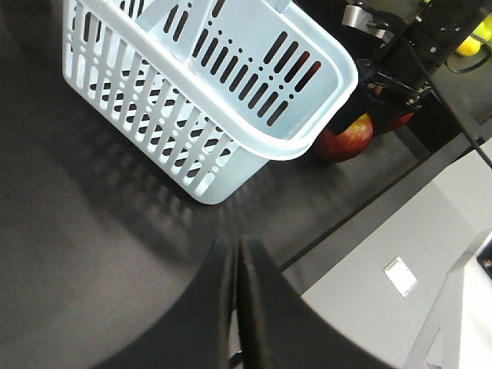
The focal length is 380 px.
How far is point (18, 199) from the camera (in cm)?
32.0
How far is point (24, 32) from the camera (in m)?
0.42
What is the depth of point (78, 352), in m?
0.28
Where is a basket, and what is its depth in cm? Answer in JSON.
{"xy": [221, 88], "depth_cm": 48.0}
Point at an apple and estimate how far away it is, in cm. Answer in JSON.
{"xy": [332, 147], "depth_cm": 47.3}
